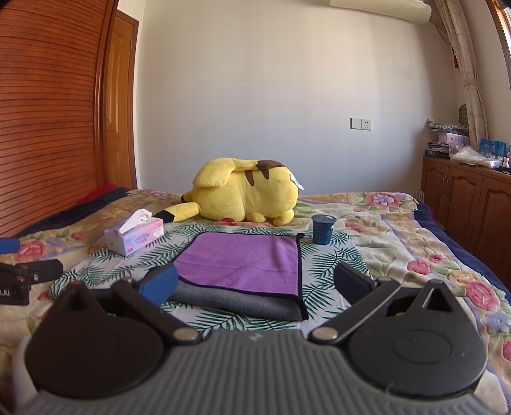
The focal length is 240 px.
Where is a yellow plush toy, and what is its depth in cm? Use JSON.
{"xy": [256, 191], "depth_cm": 80.7}
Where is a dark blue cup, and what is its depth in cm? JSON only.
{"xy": [322, 222], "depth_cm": 58.4}
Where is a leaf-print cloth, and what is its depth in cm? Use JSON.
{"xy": [100, 270], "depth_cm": 43.9}
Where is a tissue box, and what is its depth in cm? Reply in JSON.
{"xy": [125, 244], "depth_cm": 50.1}
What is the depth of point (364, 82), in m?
1.486
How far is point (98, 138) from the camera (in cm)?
88.6
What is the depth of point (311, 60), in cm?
150.6
